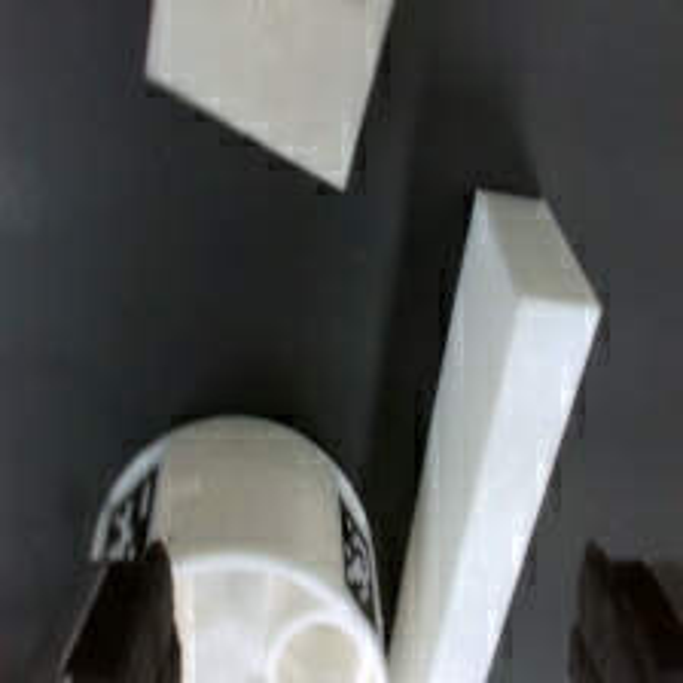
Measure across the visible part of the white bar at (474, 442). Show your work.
True size ~ 3.9 cm
Endpoints: (431, 434), (554, 459)
Apparent size = sqrt((554 - 431)**2 + (459 - 434)**2) = 126 px
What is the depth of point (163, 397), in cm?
14.4
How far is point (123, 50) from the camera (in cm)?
10.9
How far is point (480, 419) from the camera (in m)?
0.13
